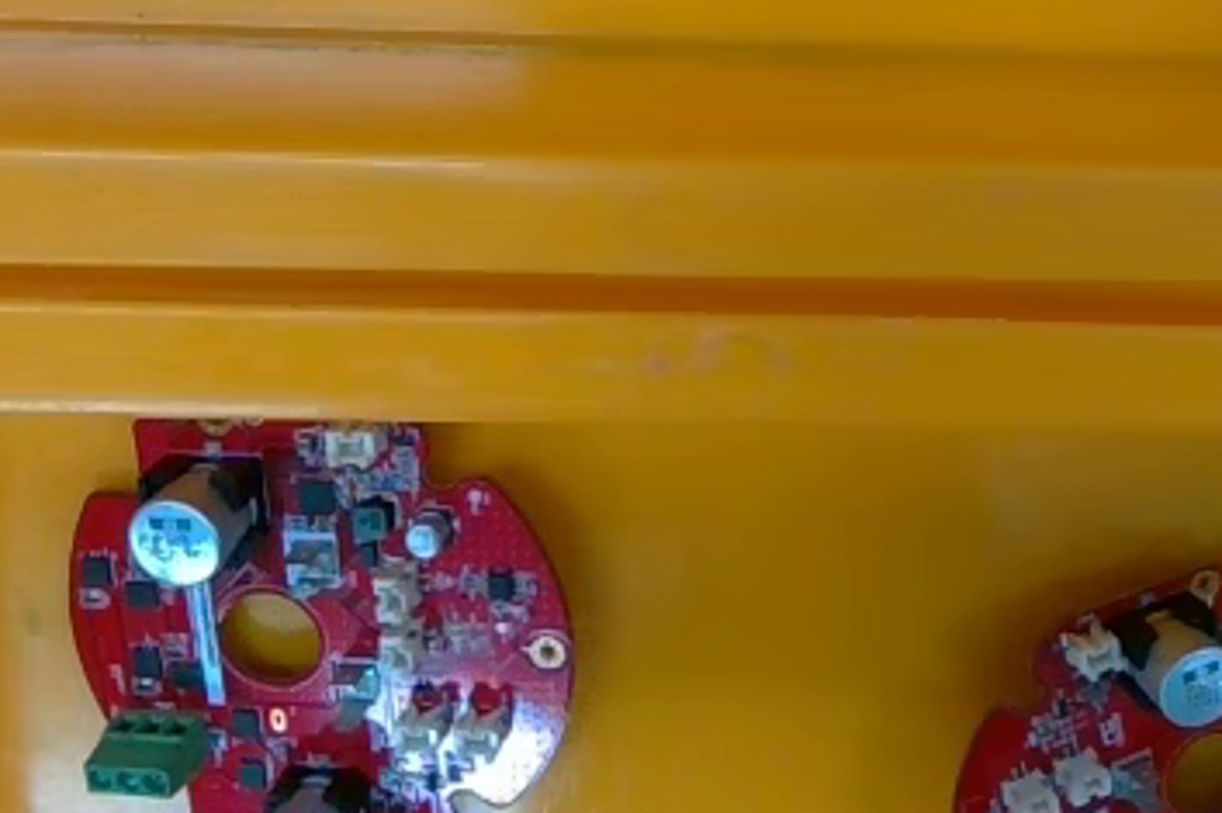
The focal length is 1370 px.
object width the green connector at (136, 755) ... 1.9 cm
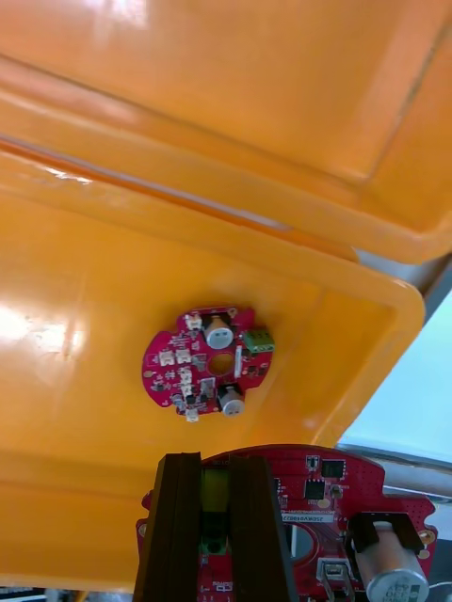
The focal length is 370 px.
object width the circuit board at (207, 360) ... 9.1 cm
